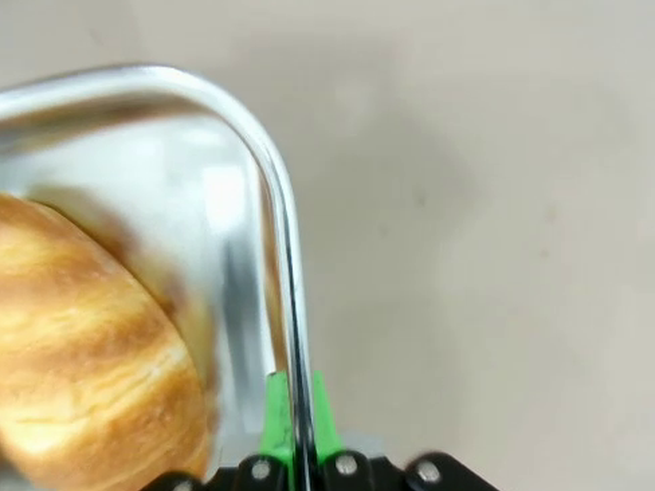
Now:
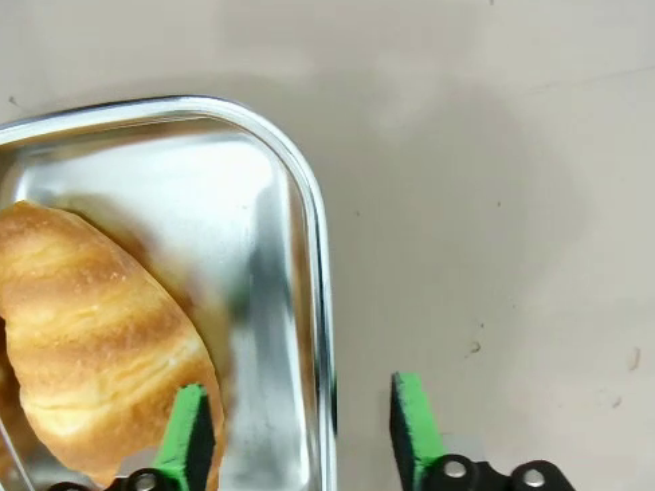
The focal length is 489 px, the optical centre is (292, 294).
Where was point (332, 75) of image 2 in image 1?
[311, 20]
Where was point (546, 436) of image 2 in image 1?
[492, 282]
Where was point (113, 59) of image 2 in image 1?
[170, 13]
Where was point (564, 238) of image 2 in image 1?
[475, 119]
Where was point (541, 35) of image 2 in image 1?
out of view
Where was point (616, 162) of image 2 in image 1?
[506, 67]
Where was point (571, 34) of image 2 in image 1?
out of view
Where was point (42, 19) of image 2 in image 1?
out of view
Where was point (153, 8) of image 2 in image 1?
out of view
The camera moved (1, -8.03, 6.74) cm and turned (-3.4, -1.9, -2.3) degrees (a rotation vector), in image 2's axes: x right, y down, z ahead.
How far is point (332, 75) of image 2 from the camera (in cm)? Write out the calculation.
Match in image 1: (311, 20)
Lens distortion: too large to triangulate
Depth by eye ≈ 13.9 cm
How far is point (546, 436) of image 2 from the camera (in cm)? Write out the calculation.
Match in image 1: (492, 282)
Lens distortion: too large to triangulate
Depth by eye ≈ 19.1 cm
